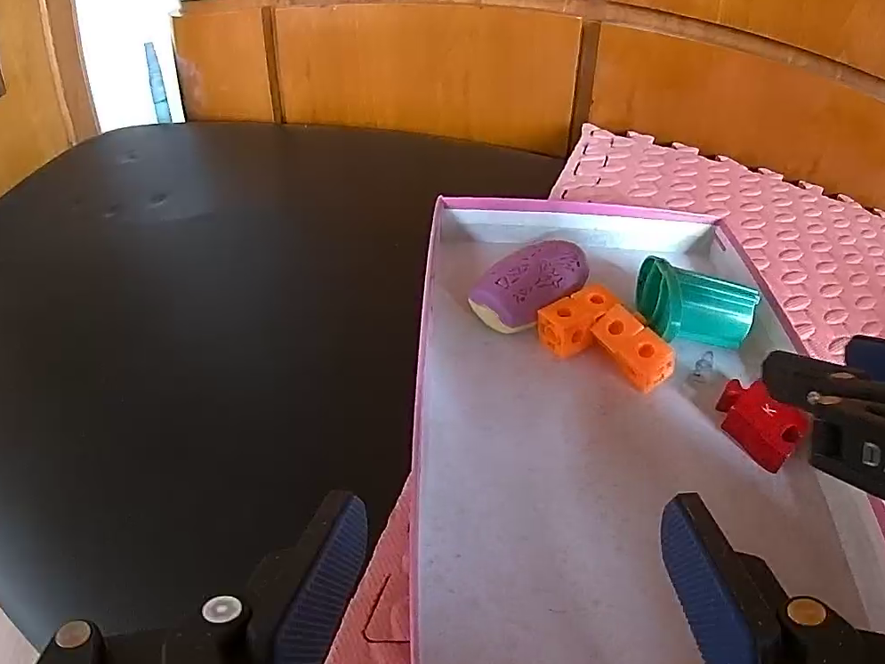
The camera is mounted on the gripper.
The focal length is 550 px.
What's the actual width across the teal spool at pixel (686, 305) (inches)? 1.3 inches.
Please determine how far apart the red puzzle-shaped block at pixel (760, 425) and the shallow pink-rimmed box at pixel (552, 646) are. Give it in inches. 5.3 inches.
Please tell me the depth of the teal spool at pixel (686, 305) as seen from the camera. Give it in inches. 10.4 inches.
